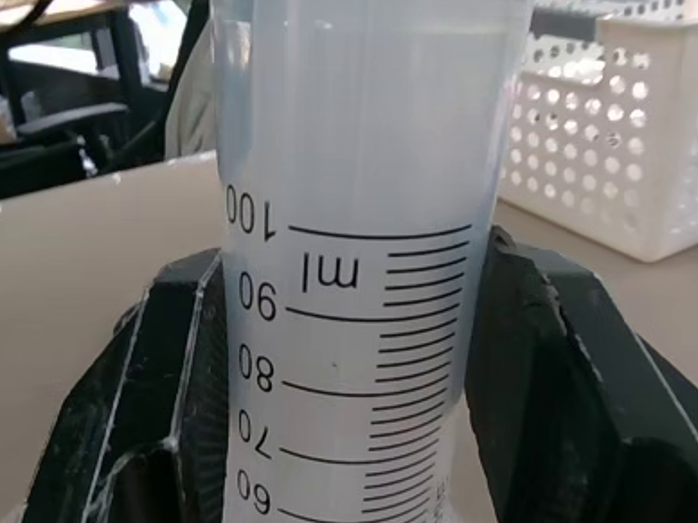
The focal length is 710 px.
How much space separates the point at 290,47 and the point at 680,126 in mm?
323

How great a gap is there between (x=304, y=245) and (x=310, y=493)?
35mm

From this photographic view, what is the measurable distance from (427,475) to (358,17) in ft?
0.20

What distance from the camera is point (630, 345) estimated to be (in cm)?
7.0

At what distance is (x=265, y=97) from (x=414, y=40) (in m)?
0.02

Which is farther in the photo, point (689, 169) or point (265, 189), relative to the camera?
point (689, 169)

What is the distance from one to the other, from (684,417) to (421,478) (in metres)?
0.04

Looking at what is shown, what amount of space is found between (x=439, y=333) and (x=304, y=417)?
0.064 feet

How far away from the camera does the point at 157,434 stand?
6.1 centimetres

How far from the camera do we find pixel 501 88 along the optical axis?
78 mm

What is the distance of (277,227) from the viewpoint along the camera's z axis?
8.0 centimetres

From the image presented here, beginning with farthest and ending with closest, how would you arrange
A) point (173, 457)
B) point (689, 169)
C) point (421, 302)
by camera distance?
1. point (689, 169)
2. point (421, 302)
3. point (173, 457)

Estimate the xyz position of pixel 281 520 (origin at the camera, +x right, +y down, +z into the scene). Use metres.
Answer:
(-0.009, 0.035, 0.095)

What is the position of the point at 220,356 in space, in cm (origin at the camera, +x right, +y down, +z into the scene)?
(-1.5, 1.1, 8.4)

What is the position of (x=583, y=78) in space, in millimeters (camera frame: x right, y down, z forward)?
(126, -99, 392)

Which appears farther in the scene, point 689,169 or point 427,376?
point 689,169

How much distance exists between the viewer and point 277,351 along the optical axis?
0.280 feet

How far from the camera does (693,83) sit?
1.110ft

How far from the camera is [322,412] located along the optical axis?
3.43 inches

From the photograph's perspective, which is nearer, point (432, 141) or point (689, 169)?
point (432, 141)

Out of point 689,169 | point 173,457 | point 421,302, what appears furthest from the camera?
point 689,169

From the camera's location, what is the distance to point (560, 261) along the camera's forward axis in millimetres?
84

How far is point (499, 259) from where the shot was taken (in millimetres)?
87
